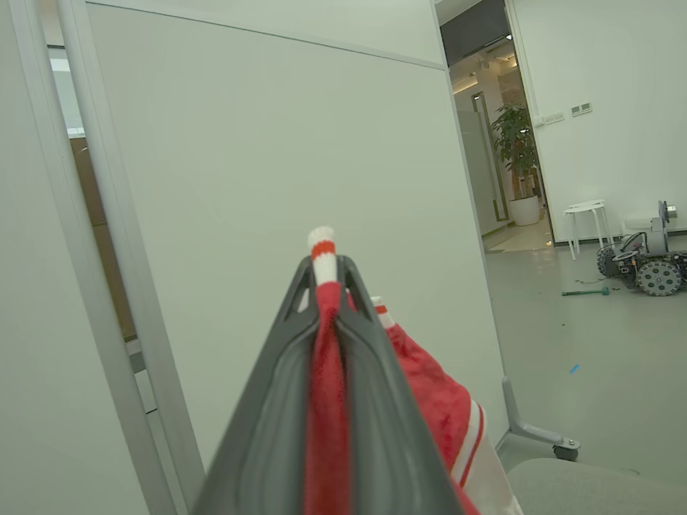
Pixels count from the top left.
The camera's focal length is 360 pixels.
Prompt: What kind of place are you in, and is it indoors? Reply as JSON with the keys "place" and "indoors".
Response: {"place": "office or lab-like room", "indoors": true}

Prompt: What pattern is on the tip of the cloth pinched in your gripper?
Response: Red and white stripes

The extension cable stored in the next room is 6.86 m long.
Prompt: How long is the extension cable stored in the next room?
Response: The extension cable is 6.86 m long.

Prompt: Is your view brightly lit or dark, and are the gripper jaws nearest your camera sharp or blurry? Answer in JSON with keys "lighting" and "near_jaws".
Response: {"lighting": "bright", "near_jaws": "blurry"}

Prompt: Range to point (451, 207) (meters)?
Response: 1.03 m.

Prompt: What distance separates the white stool at (583, 208) from the wheeled machine at (657, 263) (meters)?
Response: 1.13 m.

Prompt: Work out whether the wheeled machine at (657, 263) or the white stool at (583, 208) is the more distant one.
Response: The white stool.

